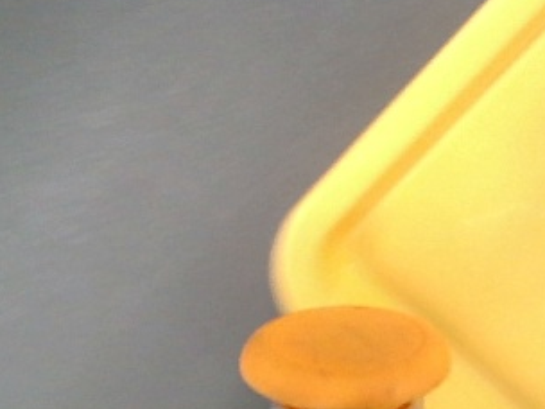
Operator: What's the camera's distance to the point at pixel <343, 359>?
Robot: It's 125 mm away.
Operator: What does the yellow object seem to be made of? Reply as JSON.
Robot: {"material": "plastic"}
Operator: From this vantage point, how far off is pixel <352, 115>?
Robot: 266 mm, roughly.
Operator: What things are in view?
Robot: A yellow tray, a rounded orange object and a dark grey surface.
Operator: What's the distance from my viewpoint to pixel <43, 18>?
Robot: I'd estimate 278 mm.
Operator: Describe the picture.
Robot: A slightly blurry close-up shows the corner of a yellow tray on a dark grey surface, with a rounded orange object at the bottom edge.
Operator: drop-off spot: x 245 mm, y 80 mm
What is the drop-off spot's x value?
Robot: 245 mm
Operator: Compute the norm of the vector from pixel <538, 27> to the point at pixel <343, 359>.
Robot: My estimate is 165 mm.
